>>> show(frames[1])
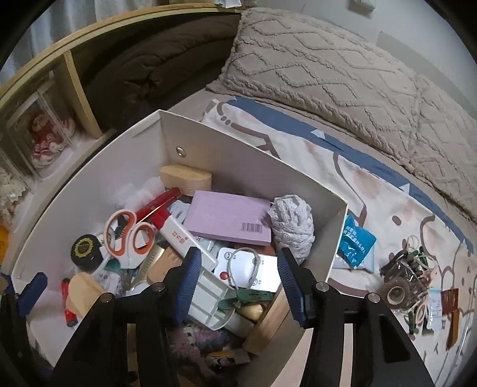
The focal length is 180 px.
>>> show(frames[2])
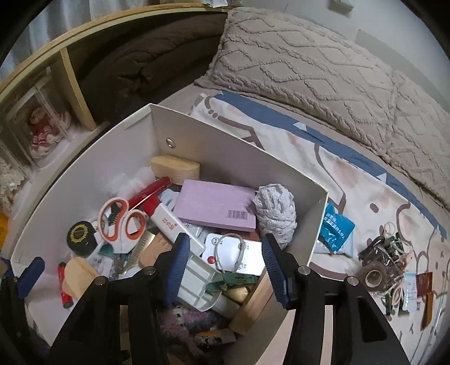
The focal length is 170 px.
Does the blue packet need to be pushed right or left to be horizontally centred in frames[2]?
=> left
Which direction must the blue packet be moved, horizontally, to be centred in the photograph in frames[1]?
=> left
